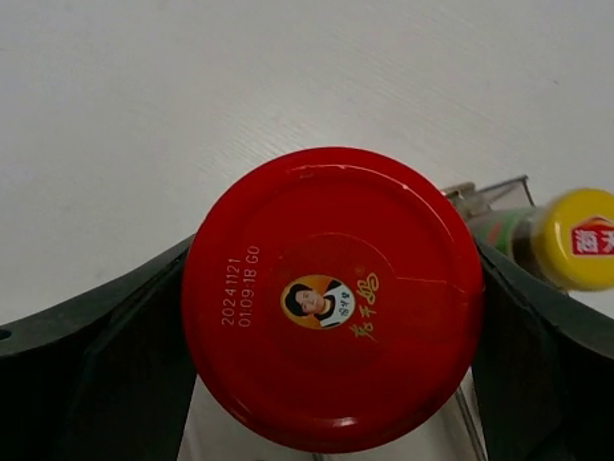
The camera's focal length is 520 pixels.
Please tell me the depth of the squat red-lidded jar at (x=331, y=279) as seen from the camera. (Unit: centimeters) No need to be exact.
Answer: Roughly 11 cm.
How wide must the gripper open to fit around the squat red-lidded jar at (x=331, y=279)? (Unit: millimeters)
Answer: 63 mm, roughly.
